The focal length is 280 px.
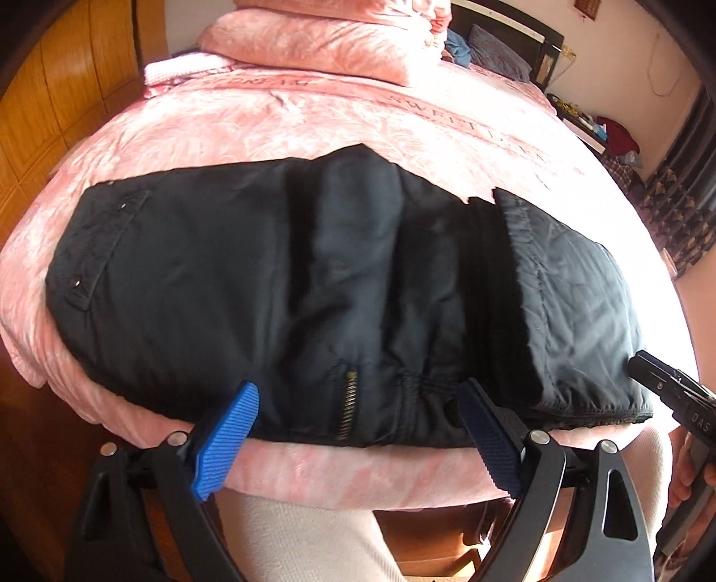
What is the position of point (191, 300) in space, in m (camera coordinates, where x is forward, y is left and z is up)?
(0.150, 0.104, 0.003)

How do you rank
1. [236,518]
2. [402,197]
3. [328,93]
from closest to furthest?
1. [236,518]
2. [402,197]
3. [328,93]

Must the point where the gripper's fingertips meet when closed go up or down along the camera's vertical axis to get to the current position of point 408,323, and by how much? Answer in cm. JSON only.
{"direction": "up", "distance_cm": 2.3}

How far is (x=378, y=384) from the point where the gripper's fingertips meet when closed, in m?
0.02

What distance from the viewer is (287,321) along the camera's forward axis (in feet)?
0.52

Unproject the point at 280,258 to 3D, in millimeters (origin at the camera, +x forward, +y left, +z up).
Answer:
(178, 51, 30)

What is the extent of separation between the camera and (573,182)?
422 millimetres

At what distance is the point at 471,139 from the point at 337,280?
41.5 cm

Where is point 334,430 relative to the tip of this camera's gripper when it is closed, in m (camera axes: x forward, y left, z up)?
(0.001, 0.012, -0.030)

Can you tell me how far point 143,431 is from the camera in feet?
0.42

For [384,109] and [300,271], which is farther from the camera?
[384,109]

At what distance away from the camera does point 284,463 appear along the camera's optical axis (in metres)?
0.13

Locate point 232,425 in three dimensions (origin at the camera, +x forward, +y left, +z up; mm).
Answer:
(83, 44, -42)

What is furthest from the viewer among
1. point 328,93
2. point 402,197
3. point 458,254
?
point 328,93

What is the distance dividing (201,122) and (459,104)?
22.30 inches

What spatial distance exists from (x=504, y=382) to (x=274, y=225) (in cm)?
18.9

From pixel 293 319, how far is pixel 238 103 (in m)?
0.46

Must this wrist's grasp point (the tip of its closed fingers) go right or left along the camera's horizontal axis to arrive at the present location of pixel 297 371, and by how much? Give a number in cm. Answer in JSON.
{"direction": "left", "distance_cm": 3.2}

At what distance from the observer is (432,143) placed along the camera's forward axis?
0.35 metres

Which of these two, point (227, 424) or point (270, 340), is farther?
point (270, 340)

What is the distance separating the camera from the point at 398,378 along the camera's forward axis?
5.87 inches

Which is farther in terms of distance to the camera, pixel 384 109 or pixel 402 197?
pixel 384 109

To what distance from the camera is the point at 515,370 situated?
14.6 centimetres

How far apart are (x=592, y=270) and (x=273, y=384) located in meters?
0.29

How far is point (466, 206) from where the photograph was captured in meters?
0.24

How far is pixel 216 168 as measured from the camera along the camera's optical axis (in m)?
0.20

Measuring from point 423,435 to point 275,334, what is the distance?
10.0 cm
